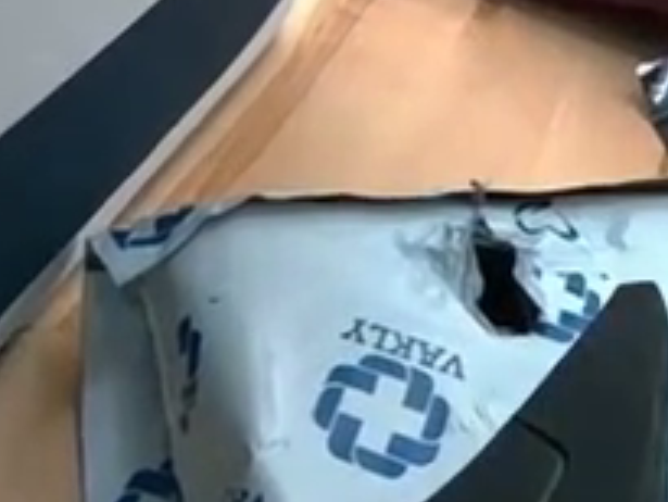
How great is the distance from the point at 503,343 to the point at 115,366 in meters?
0.077

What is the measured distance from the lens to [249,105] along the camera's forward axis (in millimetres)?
344

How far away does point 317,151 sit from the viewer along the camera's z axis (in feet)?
1.092

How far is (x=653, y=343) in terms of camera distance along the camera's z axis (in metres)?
0.086

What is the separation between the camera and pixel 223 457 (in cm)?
19.4

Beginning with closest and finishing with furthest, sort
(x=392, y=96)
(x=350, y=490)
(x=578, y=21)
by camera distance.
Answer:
1. (x=350, y=490)
2. (x=392, y=96)
3. (x=578, y=21)

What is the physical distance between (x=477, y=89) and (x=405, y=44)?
0.034 metres

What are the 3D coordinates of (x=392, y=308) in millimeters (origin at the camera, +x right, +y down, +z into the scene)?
(12, 11, 215)

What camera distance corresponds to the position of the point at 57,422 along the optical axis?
0.813 feet

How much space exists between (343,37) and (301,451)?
223mm

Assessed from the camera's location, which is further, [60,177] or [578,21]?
[578,21]

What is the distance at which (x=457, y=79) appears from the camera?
0.377 m

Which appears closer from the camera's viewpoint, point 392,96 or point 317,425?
point 317,425

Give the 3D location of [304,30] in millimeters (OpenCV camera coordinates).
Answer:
(-9, -79, 383)

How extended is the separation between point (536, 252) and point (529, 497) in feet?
0.566

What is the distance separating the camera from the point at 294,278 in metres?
0.216

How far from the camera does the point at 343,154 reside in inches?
13.11

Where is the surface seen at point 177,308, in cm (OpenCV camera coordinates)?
(-2.9, 1.0, 21.9)

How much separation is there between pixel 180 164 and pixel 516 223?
11.6 cm

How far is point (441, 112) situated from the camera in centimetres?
35.8

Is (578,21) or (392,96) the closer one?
(392,96)

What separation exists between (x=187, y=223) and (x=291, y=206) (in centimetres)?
2.1

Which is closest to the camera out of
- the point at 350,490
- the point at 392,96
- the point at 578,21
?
the point at 350,490
